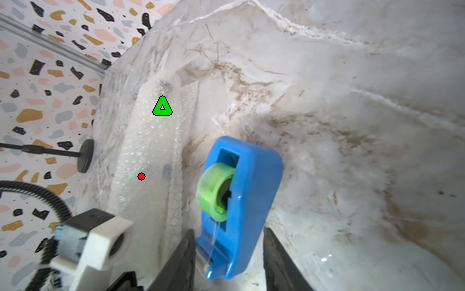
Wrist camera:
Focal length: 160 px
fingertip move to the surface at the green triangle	Left: 100 mm, up: 29 mm, forward: 173 mm
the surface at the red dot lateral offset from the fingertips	Left: 122 mm
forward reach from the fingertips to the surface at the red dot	117 mm
